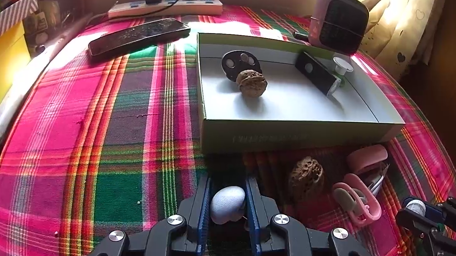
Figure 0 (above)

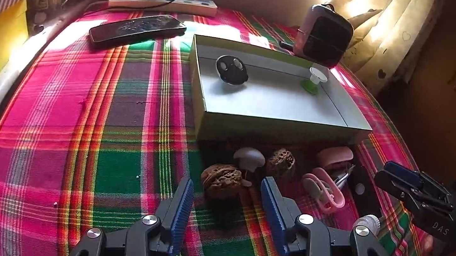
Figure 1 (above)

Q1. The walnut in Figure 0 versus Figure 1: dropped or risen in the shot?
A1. Risen.

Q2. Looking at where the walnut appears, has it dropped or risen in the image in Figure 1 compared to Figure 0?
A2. Dropped.

